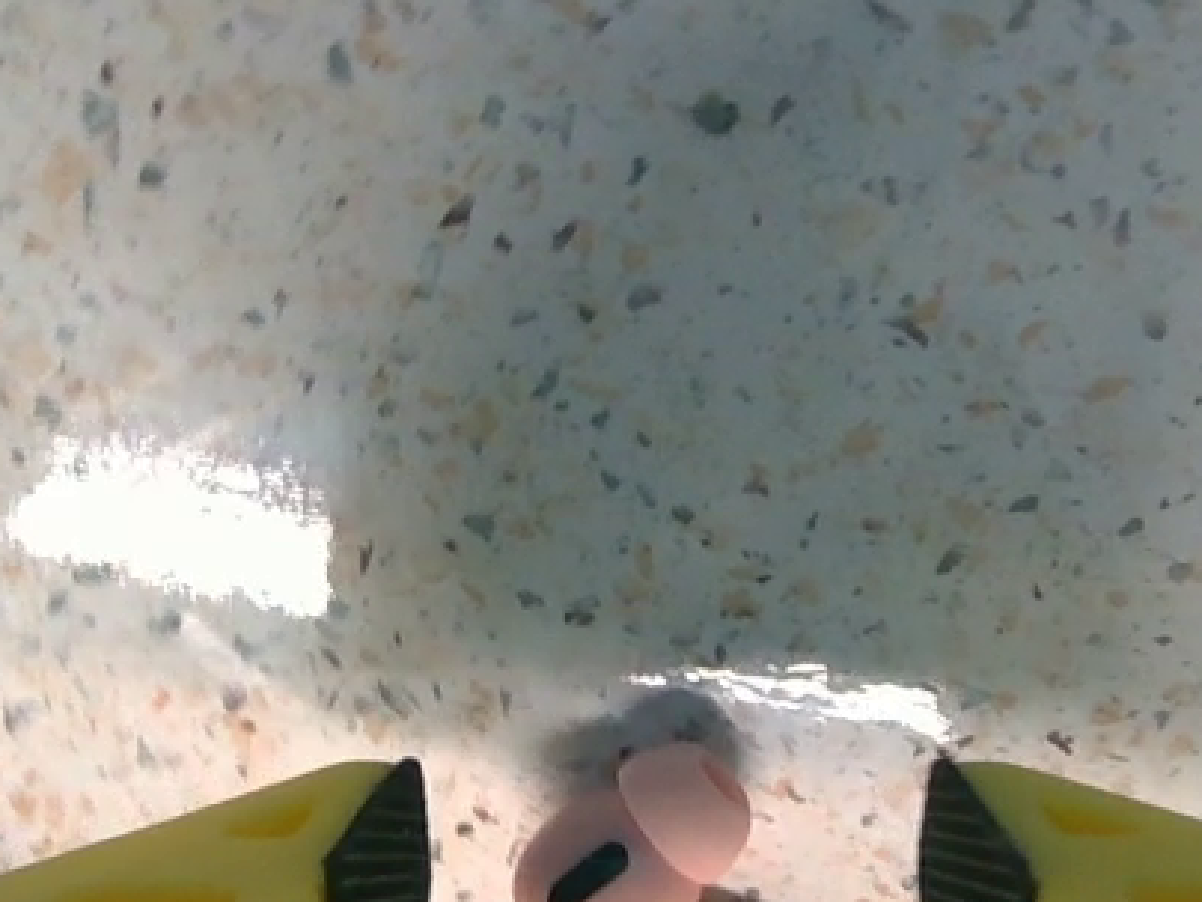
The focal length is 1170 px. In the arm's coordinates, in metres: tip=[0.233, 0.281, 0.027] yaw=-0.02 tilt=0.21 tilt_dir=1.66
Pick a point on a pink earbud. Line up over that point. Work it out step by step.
Pink earbud: pixel (608, 876)
Where the gripper would land: (675, 746)
Error right in the picture ≈ -0.006 m
Error up in the picture ≈ -0.009 m
Picture right, in the arm's axes = (cos(yaw), sin(yaw)) = (cos(-0.02), sin(-0.02)) = (1.000, -0.020)
Picture up, in the arm's axes = (-sin(yaw), cos(yaw)) = (0.020, 1.000)
Move = error right * picture right + error up * picture up = -0.006 * (1.000, -0.020) + (-0.009) * (0.020, 1.000) = (-0.006, -0.009) m
Goal = tip + move = (0.233, 0.281) + (-0.006, -0.009) = (0.227, 0.272) m
Distance to move = sqrt((-0.006)^2 + (-0.009)^2) = 0.011 m
Lined up before the move (within 0.02 m)? 0.011 < 0.02, so yes
